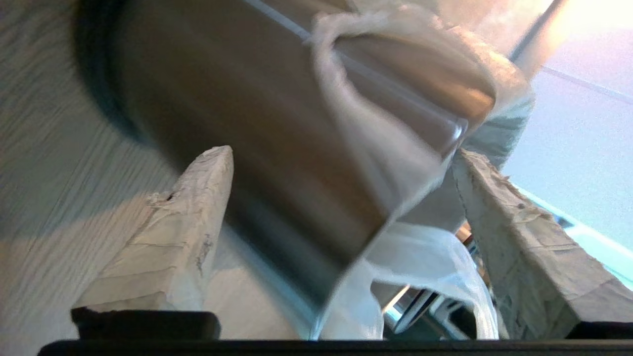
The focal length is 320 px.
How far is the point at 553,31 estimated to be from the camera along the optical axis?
104.5 cm

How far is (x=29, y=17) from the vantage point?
9.59 inches

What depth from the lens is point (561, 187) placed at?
2.980ft

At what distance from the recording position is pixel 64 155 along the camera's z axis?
312 millimetres

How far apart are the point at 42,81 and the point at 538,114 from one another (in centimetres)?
117.4

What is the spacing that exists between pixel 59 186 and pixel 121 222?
0.09 m

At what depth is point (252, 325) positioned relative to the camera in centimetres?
86.5

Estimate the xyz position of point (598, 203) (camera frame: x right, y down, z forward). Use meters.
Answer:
(0.755, 0.064, 0.856)

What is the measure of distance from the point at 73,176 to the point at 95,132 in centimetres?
5.5

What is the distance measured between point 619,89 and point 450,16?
2.101 ft

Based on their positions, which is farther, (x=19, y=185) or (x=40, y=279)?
(x=40, y=279)

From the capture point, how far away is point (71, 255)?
0.38m

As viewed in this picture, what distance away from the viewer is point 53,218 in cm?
33.9

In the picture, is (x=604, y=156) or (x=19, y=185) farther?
(x=604, y=156)

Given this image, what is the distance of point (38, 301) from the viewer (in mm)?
384

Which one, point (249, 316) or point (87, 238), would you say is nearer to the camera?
point (87, 238)

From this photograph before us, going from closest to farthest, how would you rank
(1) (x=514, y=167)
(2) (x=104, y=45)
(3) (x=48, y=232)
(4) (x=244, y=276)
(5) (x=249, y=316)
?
(2) (x=104, y=45), (3) (x=48, y=232), (4) (x=244, y=276), (5) (x=249, y=316), (1) (x=514, y=167)

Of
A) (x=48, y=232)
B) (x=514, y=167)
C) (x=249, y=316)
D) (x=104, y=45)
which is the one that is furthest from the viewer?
(x=514, y=167)

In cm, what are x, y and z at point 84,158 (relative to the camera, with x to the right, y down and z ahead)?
(-24.1, -2.2, 32.7)

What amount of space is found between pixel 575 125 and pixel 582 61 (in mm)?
208

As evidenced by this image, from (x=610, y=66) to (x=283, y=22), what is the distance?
46.54 inches

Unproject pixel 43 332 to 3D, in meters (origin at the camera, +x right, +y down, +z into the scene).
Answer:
(-0.357, 0.197, 0.413)

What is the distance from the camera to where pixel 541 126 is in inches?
38.50
